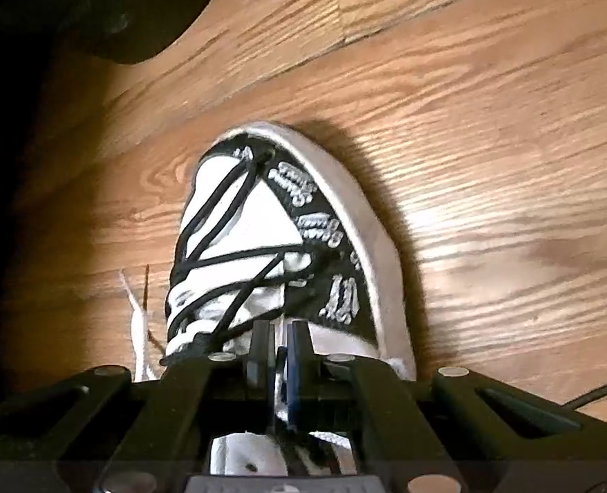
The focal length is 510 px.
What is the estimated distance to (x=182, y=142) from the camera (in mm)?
378

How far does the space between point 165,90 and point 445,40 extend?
240 millimetres

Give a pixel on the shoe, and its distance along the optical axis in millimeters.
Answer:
(272, 223), 243 millimeters

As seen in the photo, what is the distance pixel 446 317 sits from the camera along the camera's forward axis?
0.244 m

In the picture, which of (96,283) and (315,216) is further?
(96,283)

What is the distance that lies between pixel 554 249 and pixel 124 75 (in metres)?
0.399

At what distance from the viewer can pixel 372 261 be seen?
0.237m

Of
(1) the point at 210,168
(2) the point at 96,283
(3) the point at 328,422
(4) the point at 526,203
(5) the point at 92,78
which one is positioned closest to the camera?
(3) the point at 328,422

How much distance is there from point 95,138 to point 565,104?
1.331ft

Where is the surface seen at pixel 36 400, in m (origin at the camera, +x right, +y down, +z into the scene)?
(-0.044, 0.027, 0.076)

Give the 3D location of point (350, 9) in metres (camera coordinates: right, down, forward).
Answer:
(0.032, -0.151, 0.305)

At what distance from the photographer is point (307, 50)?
32.1 centimetres

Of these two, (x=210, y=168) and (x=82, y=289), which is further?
(x=82, y=289)

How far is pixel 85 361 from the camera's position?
1.353 ft

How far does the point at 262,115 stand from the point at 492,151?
15.8 centimetres

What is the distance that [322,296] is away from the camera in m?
0.227

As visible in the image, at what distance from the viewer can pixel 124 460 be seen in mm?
63

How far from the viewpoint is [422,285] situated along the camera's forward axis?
25.4cm
